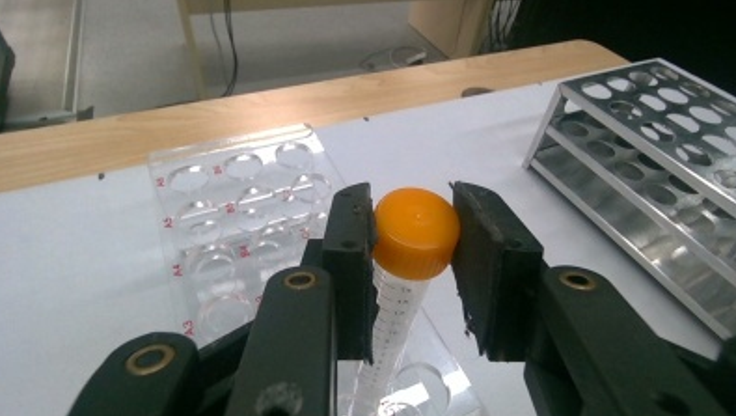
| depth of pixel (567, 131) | 28 cm |
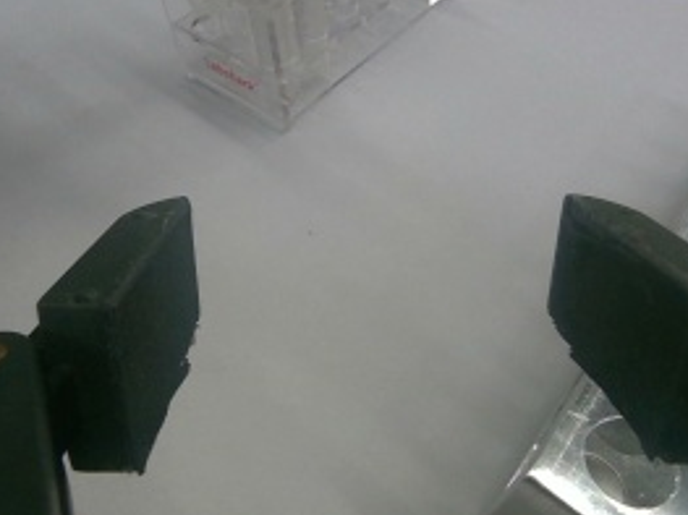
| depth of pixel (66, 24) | 35 cm |
